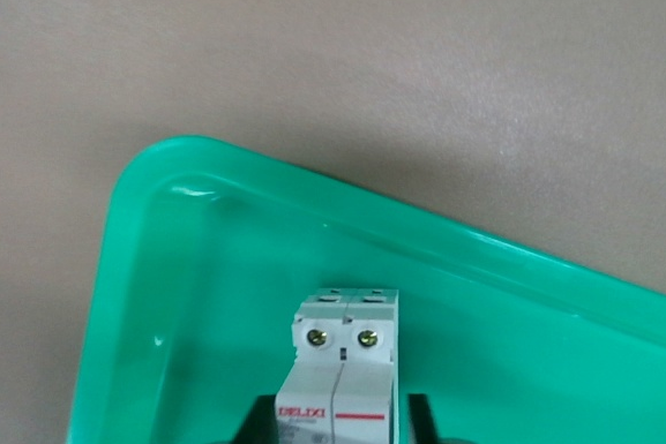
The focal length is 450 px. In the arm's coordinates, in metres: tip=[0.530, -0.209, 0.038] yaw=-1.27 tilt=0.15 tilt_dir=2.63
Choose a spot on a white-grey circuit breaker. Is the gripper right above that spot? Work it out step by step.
White-grey circuit breaker: pixel (342, 419)
Going straight down, the gripper lands at: (341, 416)
Error right in the image ~ 0.004 m
Error up in the image ~ 0.014 m
Image right, in the arm's axes = (cos(yaw), sin(yaw)) = (cos(-1.27), sin(-1.27)) = (0.296, -0.955)
Image up, in the arm's axes = (-sin(yaw), cos(yaw)) = (0.955, 0.296)
Move = error right * image right + error up * image up = 0.004 * (0.296, -0.955) + 0.014 * (0.955, 0.296) = (0.015, 0.000) m
Goal = tip + move = (0.530, -0.209) + (0.015, 0.000) = (0.545, -0.209) m
Length of the move = sqrt(0.015**2 + 0.000**2) = 0.015 m
Lined up (within 0.02 m)? 0.015 < 0.02, so yes
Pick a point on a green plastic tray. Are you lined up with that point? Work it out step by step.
Green plastic tray: pixel (553, 358)
Going straight down, the gripper lands at: (341, 416)
Error right in the image ~ 0.087 m
Error up in the image ~ 0.007 m
Image right, in the arm's axes = (cos(yaw), sin(yaw)) = (cos(-1.27), sin(-1.27)) = (0.296, -0.955)
Image up, in the arm's axes = (-sin(yaw), cos(yaw)) = (0.955, 0.296)
Move = error right * image right + error up * image up = 0.087 * (0.296, -0.955) + 0.007 * (0.955, 0.296) = (0.032, -0.081) m
Goal = tip + move = (0.530, -0.209) + (0.032, -0.081) = (0.562, -0.290) m
Length of the move = sqrt(0.032**2 + (-0.081)**2) = 0.087 m
Lined up (within 0.02 m)? 0.087 >= 0.02, so no
